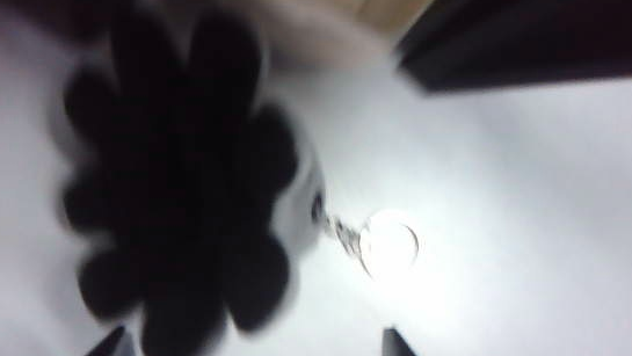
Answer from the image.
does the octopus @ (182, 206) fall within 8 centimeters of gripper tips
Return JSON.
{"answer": true}
